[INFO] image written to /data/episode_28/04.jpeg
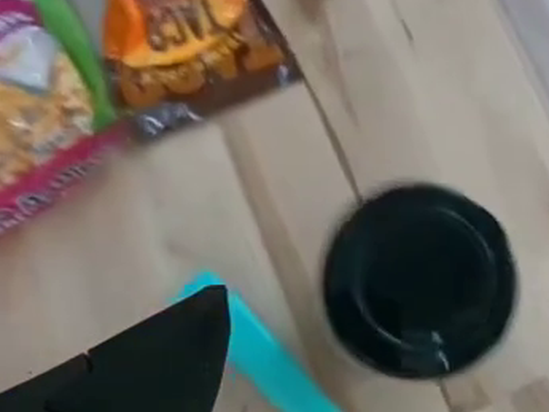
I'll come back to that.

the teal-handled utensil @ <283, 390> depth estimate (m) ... 0.194
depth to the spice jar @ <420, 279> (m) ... 0.111
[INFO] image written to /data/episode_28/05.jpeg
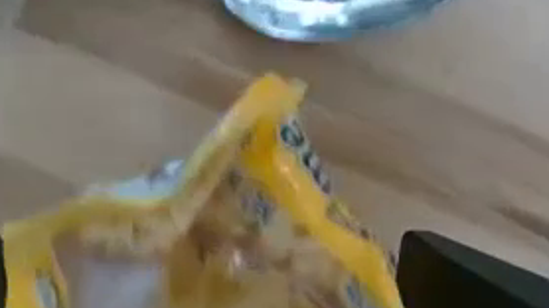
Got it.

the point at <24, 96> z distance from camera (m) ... 0.152
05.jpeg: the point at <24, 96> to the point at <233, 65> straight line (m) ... 0.052
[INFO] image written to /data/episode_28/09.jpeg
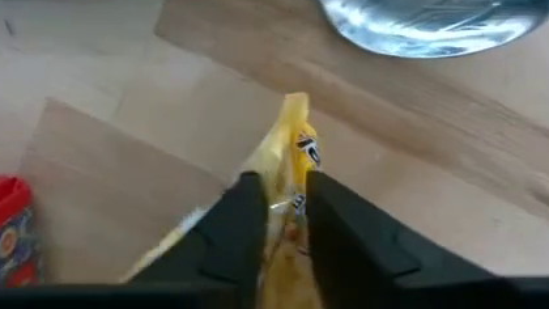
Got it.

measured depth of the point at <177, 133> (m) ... 0.129
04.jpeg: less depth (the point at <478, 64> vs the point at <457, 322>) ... point at <457, 322>
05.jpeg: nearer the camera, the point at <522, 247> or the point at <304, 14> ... point at <304, 14>
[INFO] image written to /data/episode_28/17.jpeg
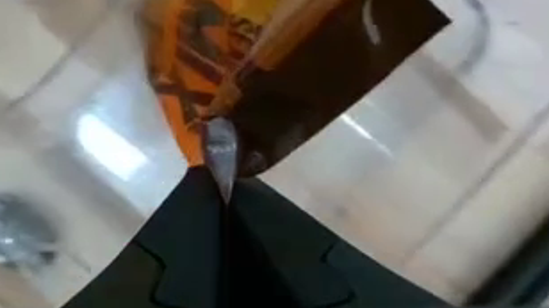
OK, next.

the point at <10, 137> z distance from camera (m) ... 0.319
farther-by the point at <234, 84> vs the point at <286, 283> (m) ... 0.033
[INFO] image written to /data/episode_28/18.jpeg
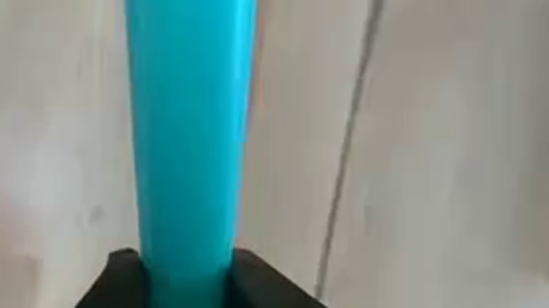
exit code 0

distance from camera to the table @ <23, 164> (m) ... 0.192
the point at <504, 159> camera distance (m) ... 0.232
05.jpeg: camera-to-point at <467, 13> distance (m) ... 0.162
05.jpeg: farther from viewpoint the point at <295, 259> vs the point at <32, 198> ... point at <32, 198>
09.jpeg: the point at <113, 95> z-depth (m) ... 0.125
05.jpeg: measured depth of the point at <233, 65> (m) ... 0.157
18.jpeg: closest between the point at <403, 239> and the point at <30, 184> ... point at <30, 184>
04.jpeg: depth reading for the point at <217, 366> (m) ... 0.100
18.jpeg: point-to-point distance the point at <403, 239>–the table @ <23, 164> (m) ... 0.126
